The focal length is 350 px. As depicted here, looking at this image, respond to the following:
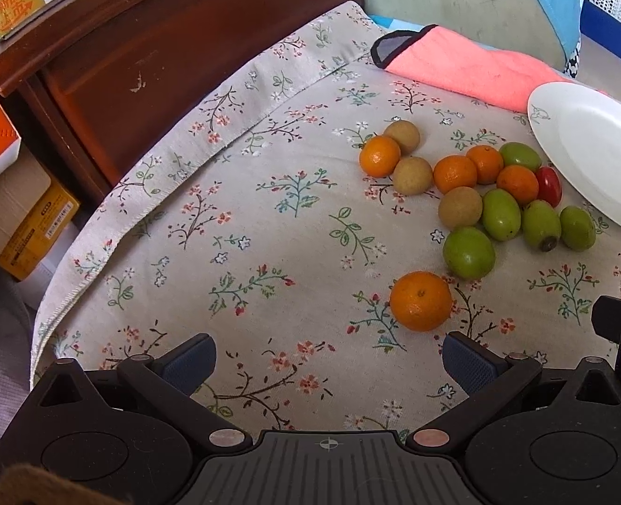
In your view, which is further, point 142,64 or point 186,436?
point 142,64

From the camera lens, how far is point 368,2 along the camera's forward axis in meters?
0.446

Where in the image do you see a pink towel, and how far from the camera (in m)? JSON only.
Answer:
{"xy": [461, 64], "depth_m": 0.298}

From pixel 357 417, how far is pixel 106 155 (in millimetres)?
272

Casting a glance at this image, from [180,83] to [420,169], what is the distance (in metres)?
0.222

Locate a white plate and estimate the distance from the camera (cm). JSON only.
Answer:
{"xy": [578, 149], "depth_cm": 24.3}

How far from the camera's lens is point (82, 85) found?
20.0 centimetres

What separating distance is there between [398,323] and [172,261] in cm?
16.1

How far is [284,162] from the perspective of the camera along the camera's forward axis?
0.899 ft

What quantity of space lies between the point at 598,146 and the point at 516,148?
0.129 meters

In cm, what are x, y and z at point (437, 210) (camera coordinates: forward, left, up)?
(23.2, -8.8, 2.9)

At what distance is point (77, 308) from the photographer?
22.6cm

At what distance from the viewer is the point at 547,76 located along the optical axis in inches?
11.37

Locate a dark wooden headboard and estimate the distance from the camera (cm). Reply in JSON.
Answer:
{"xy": [166, 36], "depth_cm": 23.6}

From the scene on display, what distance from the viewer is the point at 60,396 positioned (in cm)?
7.3

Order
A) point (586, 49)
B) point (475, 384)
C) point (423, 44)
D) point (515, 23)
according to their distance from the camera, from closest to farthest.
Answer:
point (475, 384)
point (423, 44)
point (515, 23)
point (586, 49)

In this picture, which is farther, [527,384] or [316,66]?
[316,66]

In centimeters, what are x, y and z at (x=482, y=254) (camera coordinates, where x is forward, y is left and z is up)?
(18.6, -10.0, -0.1)

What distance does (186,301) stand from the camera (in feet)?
0.723

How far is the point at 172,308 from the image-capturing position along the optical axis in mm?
219

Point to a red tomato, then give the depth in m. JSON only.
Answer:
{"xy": [548, 186], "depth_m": 0.210}
